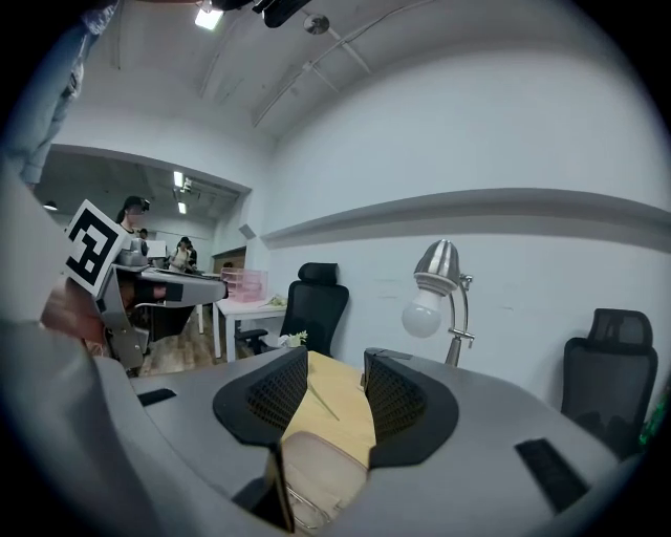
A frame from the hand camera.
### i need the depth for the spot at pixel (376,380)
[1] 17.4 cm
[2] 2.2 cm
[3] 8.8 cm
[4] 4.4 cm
3

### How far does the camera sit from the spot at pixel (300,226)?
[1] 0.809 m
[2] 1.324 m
2

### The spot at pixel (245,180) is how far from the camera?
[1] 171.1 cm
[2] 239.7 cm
1

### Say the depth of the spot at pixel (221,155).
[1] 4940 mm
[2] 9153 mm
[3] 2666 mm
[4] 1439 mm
4

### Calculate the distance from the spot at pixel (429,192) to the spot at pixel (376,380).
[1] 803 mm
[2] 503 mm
1

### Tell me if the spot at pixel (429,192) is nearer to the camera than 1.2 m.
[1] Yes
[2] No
1

